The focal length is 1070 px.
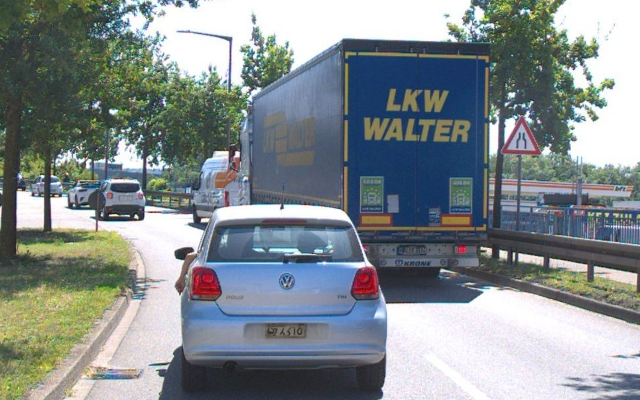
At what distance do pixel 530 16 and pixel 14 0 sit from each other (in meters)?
13.8

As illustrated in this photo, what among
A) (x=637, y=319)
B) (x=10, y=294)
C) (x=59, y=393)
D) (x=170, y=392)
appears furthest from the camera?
(x=10, y=294)

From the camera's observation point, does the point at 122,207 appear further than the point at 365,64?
Yes

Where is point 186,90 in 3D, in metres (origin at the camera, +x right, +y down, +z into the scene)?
(-8.67, -6.78, 69.48)

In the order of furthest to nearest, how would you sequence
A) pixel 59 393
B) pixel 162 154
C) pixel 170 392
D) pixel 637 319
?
1. pixel 162 154
2. pixel 637 319
3. pixel 170 392
4. pixel 59 393

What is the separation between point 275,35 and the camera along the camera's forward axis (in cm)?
4839

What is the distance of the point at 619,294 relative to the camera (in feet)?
48.6

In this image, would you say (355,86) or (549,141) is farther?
(549,141)

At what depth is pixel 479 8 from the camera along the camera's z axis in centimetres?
2355

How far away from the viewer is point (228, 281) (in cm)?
810

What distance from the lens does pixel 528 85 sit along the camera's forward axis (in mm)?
22151

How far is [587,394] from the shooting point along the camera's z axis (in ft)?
28.1

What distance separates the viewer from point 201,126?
188ft

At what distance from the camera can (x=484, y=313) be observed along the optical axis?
14.5 metres

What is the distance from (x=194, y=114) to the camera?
192ft

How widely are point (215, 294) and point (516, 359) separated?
3.56 meters

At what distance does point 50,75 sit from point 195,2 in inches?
135

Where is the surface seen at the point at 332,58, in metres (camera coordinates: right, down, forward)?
(0.22, -2.37, 18.88)

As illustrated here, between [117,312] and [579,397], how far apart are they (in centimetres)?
633

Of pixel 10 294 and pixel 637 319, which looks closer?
pixel 637 319

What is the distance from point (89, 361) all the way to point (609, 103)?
16.5m

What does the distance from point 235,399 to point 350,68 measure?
1022 cm

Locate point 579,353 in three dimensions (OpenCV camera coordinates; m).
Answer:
(2.61, 1.46, 10.80)
